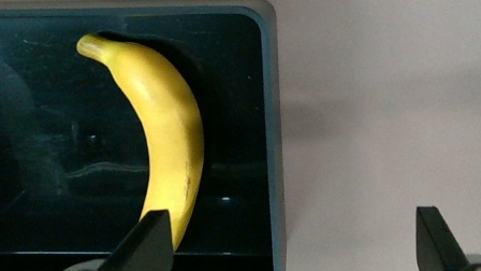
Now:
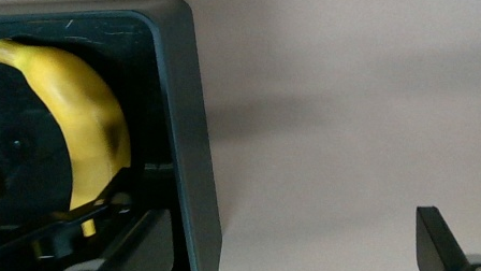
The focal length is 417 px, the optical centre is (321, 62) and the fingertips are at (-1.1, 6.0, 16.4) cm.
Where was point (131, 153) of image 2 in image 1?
[204, 153]
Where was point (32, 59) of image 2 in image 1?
[119, 55]
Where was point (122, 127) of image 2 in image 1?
[200, 127]
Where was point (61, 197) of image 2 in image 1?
[133, 193]
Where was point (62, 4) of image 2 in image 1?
[152, 1]
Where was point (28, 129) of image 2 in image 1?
[105, 124]
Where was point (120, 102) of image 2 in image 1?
[198, 102]
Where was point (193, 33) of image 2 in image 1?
[276, 35]
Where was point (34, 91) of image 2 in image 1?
[119, 87]
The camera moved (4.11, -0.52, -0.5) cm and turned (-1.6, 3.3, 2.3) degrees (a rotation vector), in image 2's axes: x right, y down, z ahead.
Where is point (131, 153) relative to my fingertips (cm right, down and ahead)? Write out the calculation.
In image 1: (204, 153)
Lens distortion: small
With the camera's turn undone = (204, 153) rotated by (1.6, -3.3, -2.3) degrees = (182, 148)
Shift in x = 182 - 131 = 51 px
Pixels from centre = 182 - 321 = -139 px
Depth = (focal length * move right - pixels from centre * move ahead) / shift = (417 * 4.11 - (-139) * (-0.5)) / 51 = (1713.87 - 69.5) / 51 = 1644.37 / 51 = 32.2 cm
Right of the camera = (x - centre x) * depth / focal length = (131 - 321) * 32.2 / 417 = -14.7 cm
Down from the camera = (y - centre y) * depth / focal length = (153 - 62) * 32.2 / 417 = 7.0 cm
Offset = (right, down, depth) - fingertips = (-14.7, 7.0, 32.2) - (-1.1, 6.0, 16.4) = (-13.6, 1.0, 15.8) cm
Between the fingers? no
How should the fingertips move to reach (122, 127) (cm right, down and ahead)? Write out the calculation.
In image 1: (200, 127)
Lens distortion: small
With the camera's turn undone = (200, 127) rotated by (1.6, -3.3, -2.3) degrees = (177, 122)
Shift in x = 177 - 122 = 55 px
Pixels from centre = 177 - 321 = -144 px
Depth = (focal length * move right - pixels from centre * move ahead) / shift = (417 * 4.11 - (-144) * (-0.5)) / 55 = (1713.87 - 72) / 55 = 1641.87 / 55 = 29.9 cm
Right of the camera = (x - centre x) * depth / focal length = (122 - 321) * 29.9 / 417 = -14.3 cm
Down from the camera = (y - centre y) * depth / focal length = (127 - 62) * 29.9 / 417 = 4.7 cm
Offset = (right, down, depth) - fingertips = (-14.3, 4.7, 29.9) - (-1.1, 6.0, 16.4) = (-13.2, -1.3, 13.5) cm
Between the fingers? no
